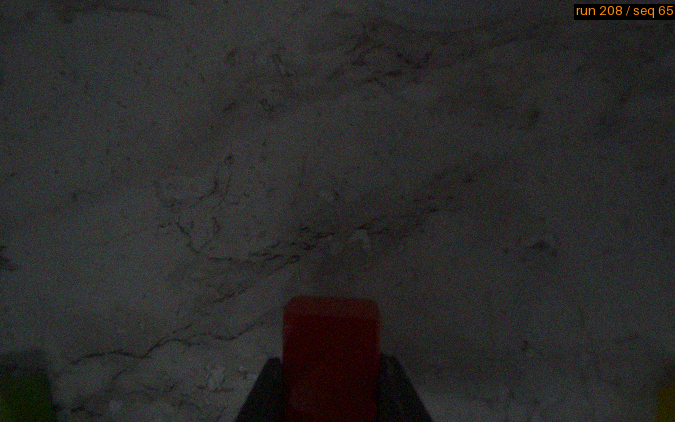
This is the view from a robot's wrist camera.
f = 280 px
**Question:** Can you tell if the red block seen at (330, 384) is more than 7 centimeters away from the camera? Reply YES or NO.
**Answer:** YES

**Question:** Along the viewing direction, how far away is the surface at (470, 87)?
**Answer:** 10.2 centimeters

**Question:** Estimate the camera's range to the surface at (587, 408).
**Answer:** 10.4 centimeters

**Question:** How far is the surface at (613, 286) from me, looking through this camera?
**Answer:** 10.1 centimeters

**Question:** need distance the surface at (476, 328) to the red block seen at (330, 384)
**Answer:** 5.6 centimeters

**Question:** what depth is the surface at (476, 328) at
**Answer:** 10.5 centimeters

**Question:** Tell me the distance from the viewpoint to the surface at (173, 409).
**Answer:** 11.4 centimeters

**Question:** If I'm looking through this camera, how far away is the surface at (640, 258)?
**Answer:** 10.0 centimeters

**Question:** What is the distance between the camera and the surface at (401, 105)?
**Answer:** 10.4 centimeters

